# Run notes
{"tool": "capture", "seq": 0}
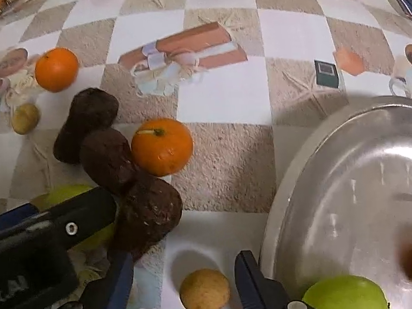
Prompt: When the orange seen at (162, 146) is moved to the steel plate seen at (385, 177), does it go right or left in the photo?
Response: right

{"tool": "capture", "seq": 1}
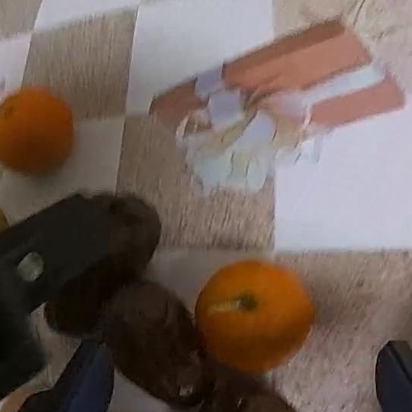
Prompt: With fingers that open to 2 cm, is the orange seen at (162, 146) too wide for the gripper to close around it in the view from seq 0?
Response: yes

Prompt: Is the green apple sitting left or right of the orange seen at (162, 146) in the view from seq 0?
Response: right

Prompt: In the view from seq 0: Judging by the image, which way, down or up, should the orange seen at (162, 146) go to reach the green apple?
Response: down

